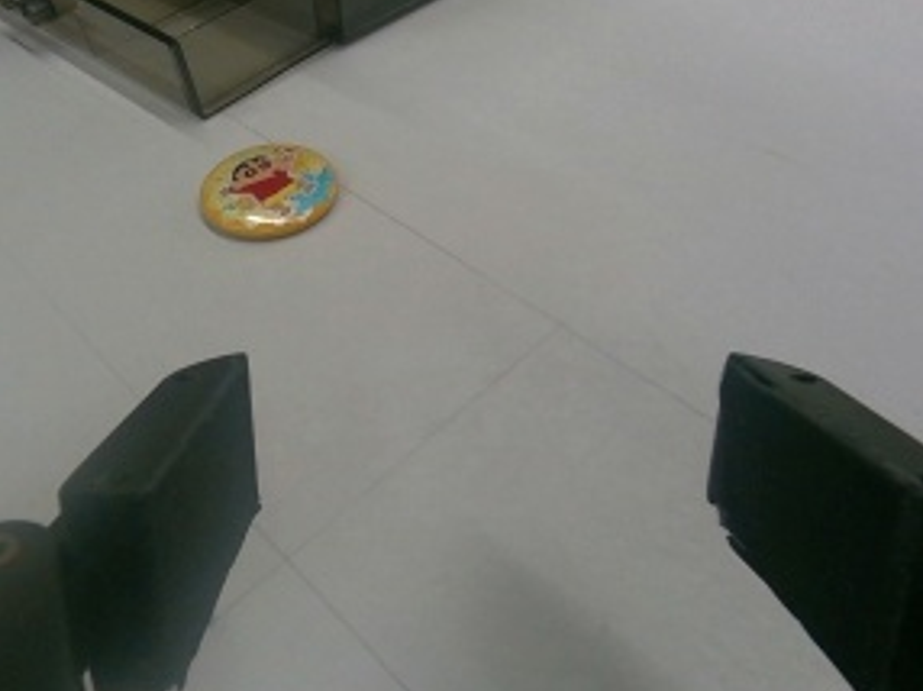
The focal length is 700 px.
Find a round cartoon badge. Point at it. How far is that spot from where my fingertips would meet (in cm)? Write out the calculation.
Where the fingertips would meet: pixel (477, 401), depth ≈ 11.2 cm
Round cartoon badge: pixel (269, 192), depth ≈ 21.9 cm
Forward = object depth - fingertip depth = 21.9 - 11.2 = 10.7 cm
Right of the fingertips ≈ -5.6 cm
Down from the fingertips ≈ -5.9 cm
Straight-line distance = √(forward² + right² + down²) = √(10.7² + (-5.6)² + (-5.9)²) = 13.4 cm
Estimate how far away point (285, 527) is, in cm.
15.4
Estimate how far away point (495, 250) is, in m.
0.21
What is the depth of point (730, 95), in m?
0.26
